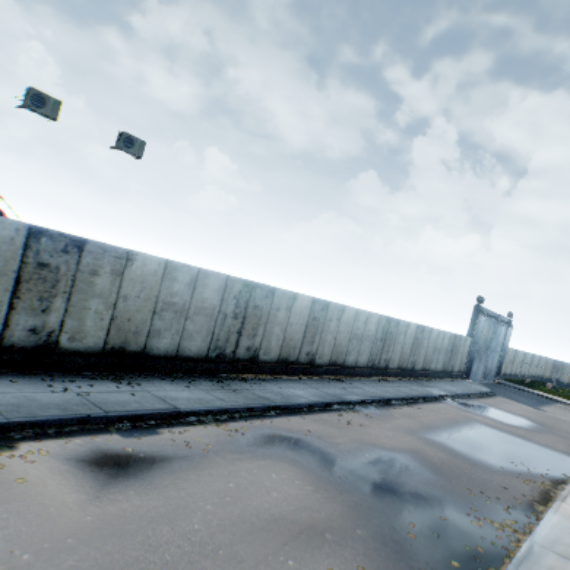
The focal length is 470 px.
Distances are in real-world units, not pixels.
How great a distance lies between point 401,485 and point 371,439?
327 cm

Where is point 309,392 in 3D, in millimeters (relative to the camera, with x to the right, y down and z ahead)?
(969, 3994, 17145)

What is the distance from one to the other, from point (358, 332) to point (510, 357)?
3304cm

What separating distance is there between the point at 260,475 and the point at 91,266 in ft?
22.5

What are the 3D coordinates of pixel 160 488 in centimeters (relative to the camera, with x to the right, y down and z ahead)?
(-200, 336, 783)

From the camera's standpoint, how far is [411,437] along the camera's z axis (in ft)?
48.9

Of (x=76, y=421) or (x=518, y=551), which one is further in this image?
(x=76, y=421)

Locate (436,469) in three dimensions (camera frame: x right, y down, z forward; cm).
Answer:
(411, 500, 1214)

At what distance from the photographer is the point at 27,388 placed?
10637 millimetres

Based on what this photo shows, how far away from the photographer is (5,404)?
9452mm

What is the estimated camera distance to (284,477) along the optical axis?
30.9 feet

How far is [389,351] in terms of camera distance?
25.8m

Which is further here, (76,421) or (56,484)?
(76,421)

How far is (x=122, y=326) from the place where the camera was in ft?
43.8

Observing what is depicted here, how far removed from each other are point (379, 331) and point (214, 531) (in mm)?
18589

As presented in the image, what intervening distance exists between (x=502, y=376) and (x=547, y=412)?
1716cm

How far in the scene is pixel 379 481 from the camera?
10.4m

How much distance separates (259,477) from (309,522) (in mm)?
1666

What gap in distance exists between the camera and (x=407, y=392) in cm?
2274

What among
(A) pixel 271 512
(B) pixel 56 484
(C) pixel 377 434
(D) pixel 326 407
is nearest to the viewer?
(B) pixel 56 484

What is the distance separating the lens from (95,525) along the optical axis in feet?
21.2

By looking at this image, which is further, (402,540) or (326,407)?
(326,407)

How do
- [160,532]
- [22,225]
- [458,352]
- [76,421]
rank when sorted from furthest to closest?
[458,352]
[22,225]
[76,421]
[160,532]
